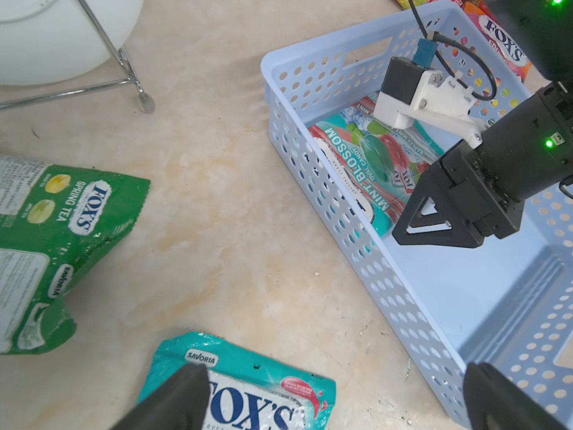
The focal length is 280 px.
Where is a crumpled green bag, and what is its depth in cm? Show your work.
Location: (6, 229)
Opposite edges: (3, 354), (35, 161)
Apparent span = sqrt((35 - 3)^2 + (354 - 161)^2) = 196 px
Actual span: about 12.3 cm
Depth = focal length * actual span / apparent span = 280 * 12.3 / 196 = 17.6 cm
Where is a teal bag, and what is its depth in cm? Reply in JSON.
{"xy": [253, 406], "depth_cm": 19.5}
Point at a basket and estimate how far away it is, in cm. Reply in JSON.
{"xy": [350, 225], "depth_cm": 21.6}
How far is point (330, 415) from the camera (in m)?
0.212
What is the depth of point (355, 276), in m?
0.262
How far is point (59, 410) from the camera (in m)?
0.179
